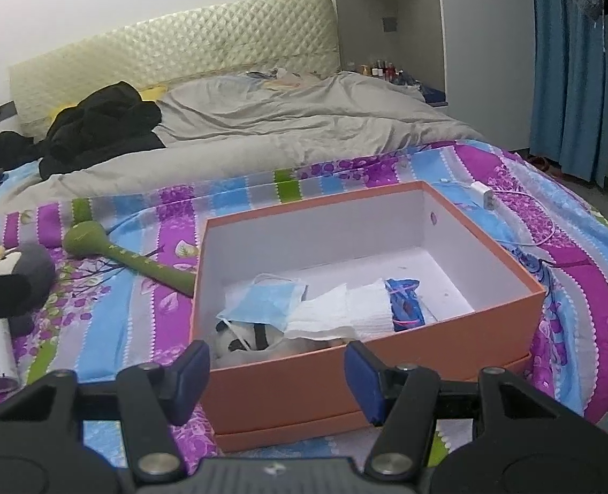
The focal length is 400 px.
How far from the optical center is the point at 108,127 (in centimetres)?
110.3

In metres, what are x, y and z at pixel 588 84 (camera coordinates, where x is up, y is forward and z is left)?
(0.892, 1.638, -1.581)

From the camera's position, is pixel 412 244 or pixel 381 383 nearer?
pixel 381 383

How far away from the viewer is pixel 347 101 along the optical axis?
1250 mm

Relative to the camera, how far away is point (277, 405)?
329 mm

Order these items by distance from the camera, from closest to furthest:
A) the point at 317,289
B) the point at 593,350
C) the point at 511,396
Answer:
1. the point at 511,396
2. the point at 593,350
3. the point at 317,289

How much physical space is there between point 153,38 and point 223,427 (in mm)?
2007

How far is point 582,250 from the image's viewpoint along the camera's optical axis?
53.2 centimetres

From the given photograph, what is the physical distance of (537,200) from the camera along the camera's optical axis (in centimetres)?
68.7

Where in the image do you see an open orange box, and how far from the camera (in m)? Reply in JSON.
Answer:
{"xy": [286, 395], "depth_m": 0.324}

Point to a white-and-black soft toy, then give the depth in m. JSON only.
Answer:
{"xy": [241, 341], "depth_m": 0.426}

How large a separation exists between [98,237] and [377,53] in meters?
1.97

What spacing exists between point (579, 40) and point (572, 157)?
0.70 m

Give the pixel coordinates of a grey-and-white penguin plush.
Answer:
(27, 266)

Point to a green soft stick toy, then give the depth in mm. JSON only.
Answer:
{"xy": [131, 256], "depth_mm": 674}

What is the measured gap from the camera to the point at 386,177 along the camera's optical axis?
33.93 inches

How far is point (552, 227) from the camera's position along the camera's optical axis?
2.029 ft

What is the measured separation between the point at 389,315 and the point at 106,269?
1.779 feet

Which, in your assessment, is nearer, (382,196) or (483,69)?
(382,196)

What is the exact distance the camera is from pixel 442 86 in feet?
6.25

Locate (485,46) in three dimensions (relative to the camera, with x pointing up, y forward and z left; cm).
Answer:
(108.2, 180.4, -100.2)

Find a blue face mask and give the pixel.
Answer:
(267,303)
